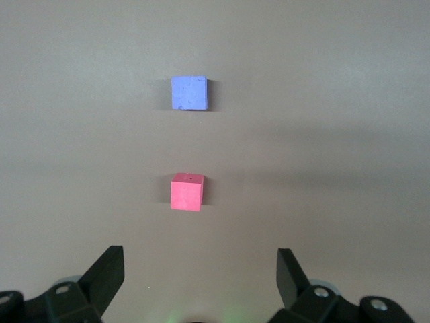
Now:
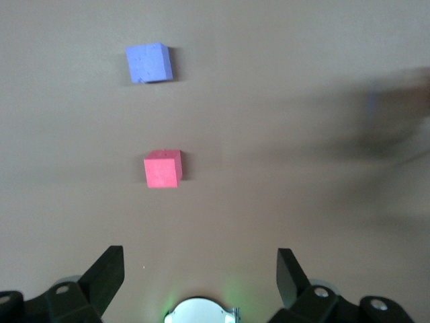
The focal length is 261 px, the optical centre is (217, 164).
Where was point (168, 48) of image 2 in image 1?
[207, 81]
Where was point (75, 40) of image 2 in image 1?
[121, 62]
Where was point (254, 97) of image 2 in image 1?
[280, 135]
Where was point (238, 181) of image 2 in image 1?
[255, 211]
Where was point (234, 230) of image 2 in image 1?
[245, 258]
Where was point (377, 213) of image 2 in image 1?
[383, 256]
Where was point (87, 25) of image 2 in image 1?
[135, 50]
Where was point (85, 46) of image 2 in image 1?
[129, 69]
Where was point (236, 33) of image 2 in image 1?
[272, 75]
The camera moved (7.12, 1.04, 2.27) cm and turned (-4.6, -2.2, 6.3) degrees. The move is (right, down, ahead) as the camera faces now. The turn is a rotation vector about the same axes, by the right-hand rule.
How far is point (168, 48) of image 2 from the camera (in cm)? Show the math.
Same point in image 1: (207, 81)
Lens distortion: small
Corrected for the turn = (207, 81) rotated by (4.6, 2.2, -6.3) degrees = (206, 59)
Disparity in x = 206 - 168 = 38 px
Pixels from centre = 206 - 217 = -11 px
Depth = (focal length * move right - pixels from centre * move ahead) / disparity = (261 * 7.12 - (-11) * 2.27) / 38 = (1858.32 - (-24.97)) / 38 = 1883.29 / 38 = 49.6 cm
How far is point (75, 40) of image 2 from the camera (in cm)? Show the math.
Same point in image 1: (121, 62)
Lens distortion: small
Corrected for the turn = (121, 62) rotated by (4.6, 2.2, -6.3) degrees = (117, 50)
Disparity in x = 117 - 75 = 42 px
Pixels from centre = 117 - 217 = -100 px
Depth = (focal length * move right - pixels from centre * move ahead) / disparity = (261 * 7.12 - (-100) * 2.27) / 42 = (1858.32 - (-227)) / 42 = 2085.32 / 42 = 49.7 cm
